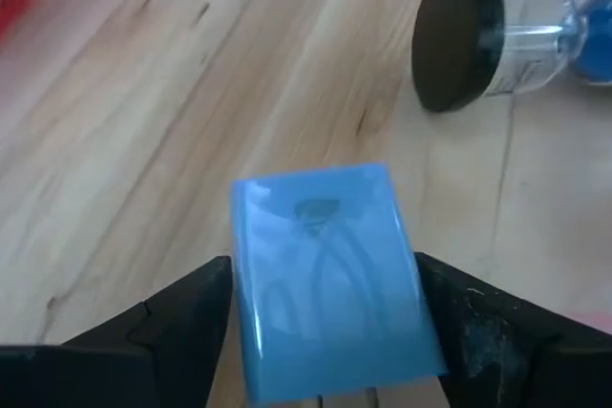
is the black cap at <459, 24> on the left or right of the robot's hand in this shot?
right
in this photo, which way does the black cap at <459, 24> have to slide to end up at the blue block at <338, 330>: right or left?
left
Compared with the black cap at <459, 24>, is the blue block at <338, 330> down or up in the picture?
down
